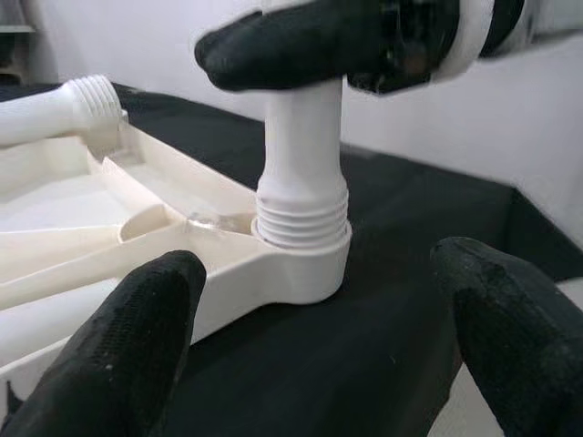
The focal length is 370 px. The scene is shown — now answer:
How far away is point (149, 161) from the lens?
1.216 feet

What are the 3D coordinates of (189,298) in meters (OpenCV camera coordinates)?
(-0.025, 0.018, 0.088)

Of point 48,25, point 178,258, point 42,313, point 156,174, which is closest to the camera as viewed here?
point 178,258

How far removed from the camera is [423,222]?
1.053 feet

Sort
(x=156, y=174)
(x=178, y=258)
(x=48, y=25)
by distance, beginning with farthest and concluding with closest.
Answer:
(x=48, y=25)
(x=156, y=174)
(x=178, y=258)

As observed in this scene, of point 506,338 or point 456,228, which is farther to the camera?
point 456,228

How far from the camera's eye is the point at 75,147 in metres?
0.355

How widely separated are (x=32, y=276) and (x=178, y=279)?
0.481 ft

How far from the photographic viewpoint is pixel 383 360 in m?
0.202

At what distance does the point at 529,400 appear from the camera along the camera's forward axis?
0.064 meters

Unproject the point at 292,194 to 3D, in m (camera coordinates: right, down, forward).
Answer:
(-0.002, -0.013, 0.187)

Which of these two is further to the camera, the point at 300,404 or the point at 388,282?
the point at 388,282

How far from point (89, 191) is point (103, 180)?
0.017 metres

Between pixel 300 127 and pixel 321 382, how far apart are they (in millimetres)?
123

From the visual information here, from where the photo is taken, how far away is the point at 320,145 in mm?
178

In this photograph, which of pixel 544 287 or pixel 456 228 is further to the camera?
pixel 456 228

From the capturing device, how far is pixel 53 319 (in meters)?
0.160

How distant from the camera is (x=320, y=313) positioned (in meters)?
0.220

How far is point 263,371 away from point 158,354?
0.407 ft

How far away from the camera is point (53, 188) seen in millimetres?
326

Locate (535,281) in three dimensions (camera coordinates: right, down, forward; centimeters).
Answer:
(4.5, 1.2, 7.1)

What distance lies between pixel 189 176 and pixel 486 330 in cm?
28.6

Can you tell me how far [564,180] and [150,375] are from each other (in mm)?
403
